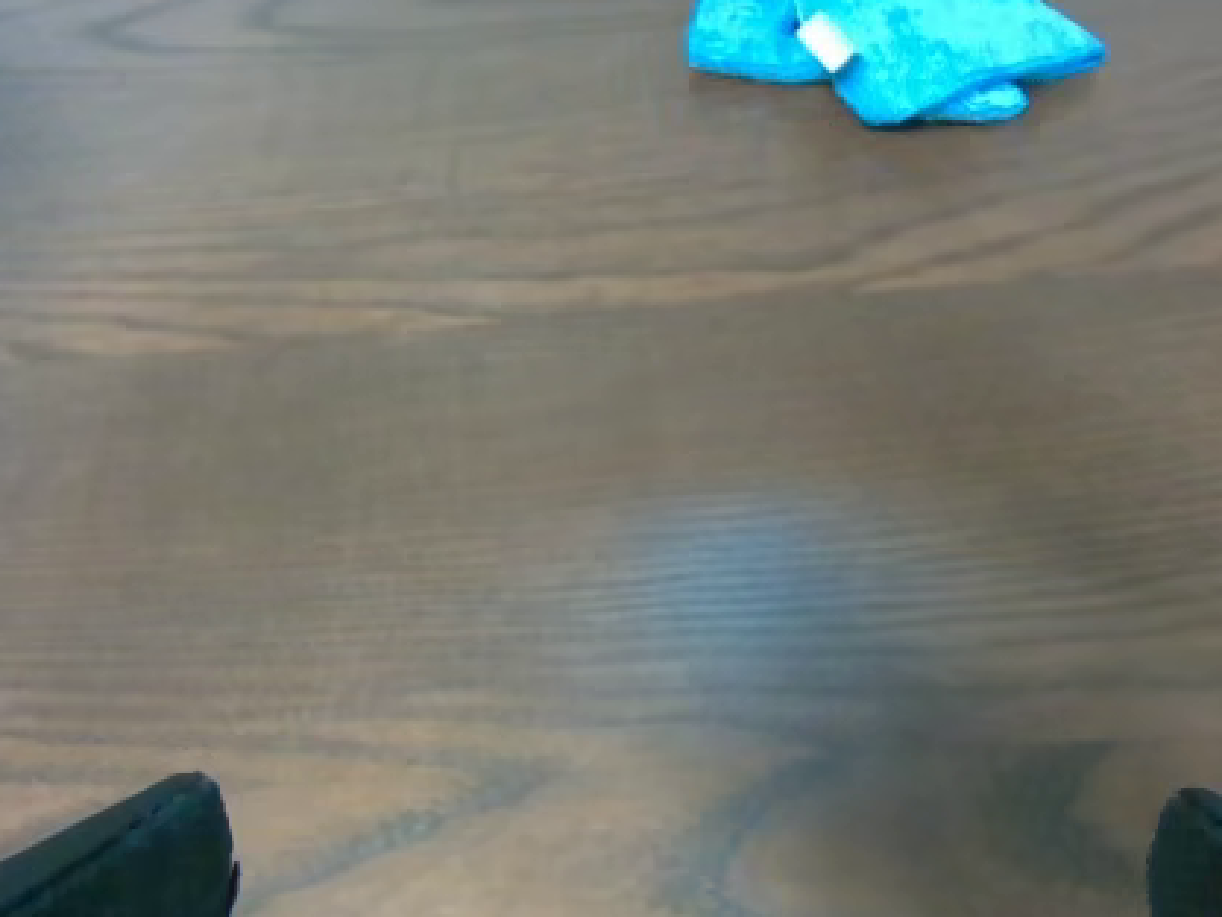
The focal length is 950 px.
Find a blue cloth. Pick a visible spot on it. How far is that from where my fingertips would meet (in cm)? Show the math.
Where the fingertips would meet: pixel (678, 857), depth ≈ 9.5 cm
Blue cloth: pixel (953, 42), depth ≈ 38.9 cm
Ahead = object depth - fingertip depth = 38.9 - 9.5 = 29.4 cm
Right of the fingertips ≈ 11.3 cm
Down from the fingertips ≈ -22.6 cm
Straight-line distance = sqrt(ahead^2 + right^2 + down^2) = sqrt(29.4^2 + 11.3^2 + (-22.6)^2) = 38.8 cm
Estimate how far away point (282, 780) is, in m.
0.285
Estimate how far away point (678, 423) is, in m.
0.341
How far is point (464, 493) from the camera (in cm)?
33.4
